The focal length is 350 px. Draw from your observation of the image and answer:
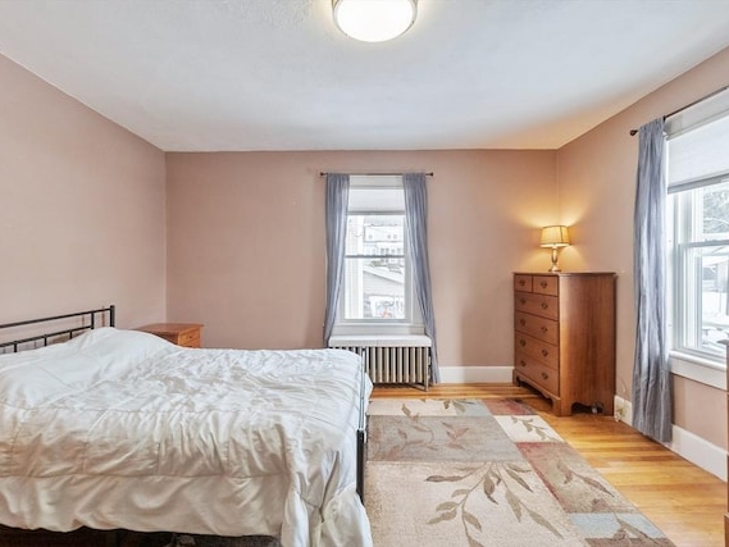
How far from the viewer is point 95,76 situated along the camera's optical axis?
2.44 meters

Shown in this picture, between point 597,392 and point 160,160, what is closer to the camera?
point 597,392

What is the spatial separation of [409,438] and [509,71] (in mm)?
2741

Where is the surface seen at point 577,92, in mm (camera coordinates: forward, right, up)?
(2625, 1633, 1382)

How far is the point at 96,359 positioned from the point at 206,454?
1.28m

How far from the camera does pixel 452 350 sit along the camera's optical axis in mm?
3960

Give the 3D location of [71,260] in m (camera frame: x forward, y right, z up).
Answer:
(2.74, -2.24, 0.10)

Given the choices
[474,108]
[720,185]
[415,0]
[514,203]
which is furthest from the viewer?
[514,203]

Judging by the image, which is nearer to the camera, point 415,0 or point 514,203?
point 415,0

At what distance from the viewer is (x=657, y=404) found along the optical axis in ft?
8.16

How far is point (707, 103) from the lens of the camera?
219 centimetres

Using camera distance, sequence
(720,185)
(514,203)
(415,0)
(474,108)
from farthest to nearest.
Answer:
(514,203) > (474,108) > (720,185) > (415,0)

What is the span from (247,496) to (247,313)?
2.80 meters

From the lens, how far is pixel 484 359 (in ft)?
13.0

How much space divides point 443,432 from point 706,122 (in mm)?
2819

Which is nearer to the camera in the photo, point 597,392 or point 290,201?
point 597,392

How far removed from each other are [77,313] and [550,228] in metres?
4.34

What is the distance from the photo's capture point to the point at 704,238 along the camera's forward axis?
2.34 metres

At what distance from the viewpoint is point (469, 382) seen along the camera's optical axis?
12.9ft

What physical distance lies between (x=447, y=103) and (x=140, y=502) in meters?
3.09

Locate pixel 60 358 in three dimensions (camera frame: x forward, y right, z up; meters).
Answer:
(2.04, -1.73, -0.48)

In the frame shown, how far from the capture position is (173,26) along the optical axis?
192cm

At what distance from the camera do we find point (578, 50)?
6.86 feet
